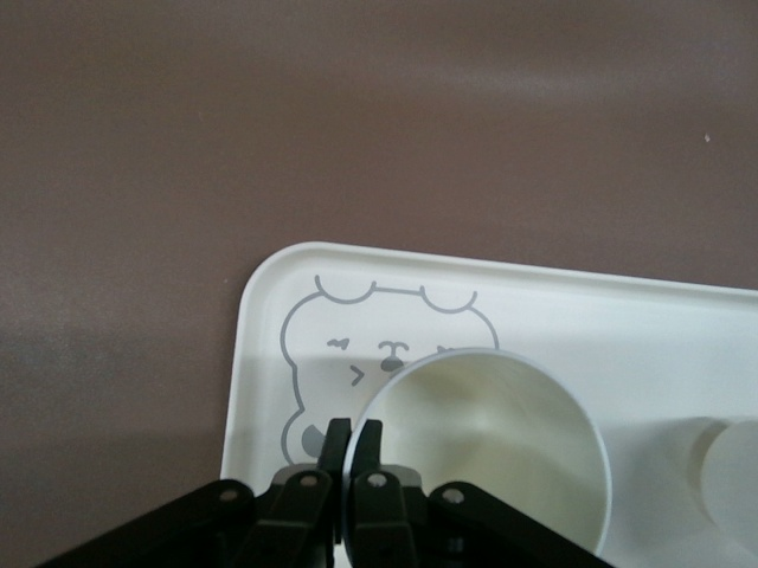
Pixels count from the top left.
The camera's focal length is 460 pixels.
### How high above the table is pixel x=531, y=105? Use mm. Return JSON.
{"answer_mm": 0}

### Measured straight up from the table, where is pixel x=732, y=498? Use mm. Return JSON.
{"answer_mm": 27}

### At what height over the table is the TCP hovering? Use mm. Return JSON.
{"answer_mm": 46}

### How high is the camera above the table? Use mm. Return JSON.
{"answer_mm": 216}

